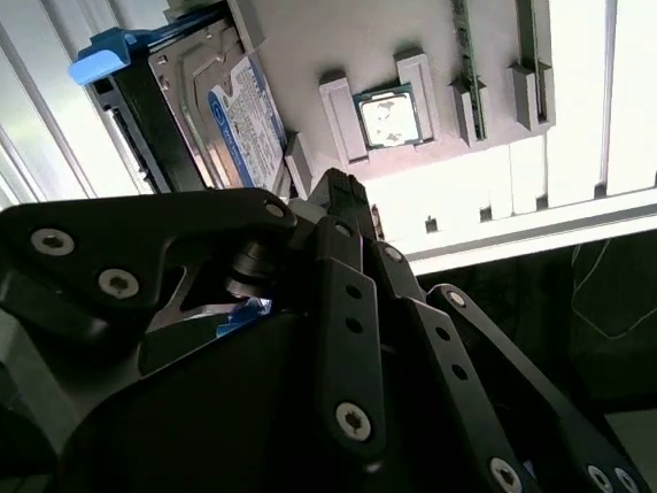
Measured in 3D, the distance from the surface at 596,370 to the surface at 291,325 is 1804 mm.
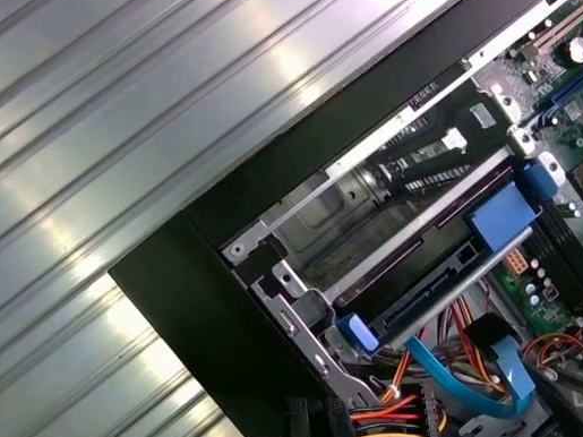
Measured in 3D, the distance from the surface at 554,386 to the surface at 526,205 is 158 mm.
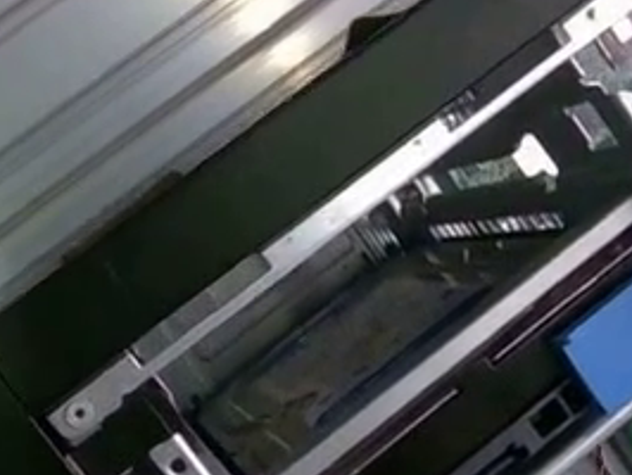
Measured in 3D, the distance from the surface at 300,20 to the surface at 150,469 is 221 mm.
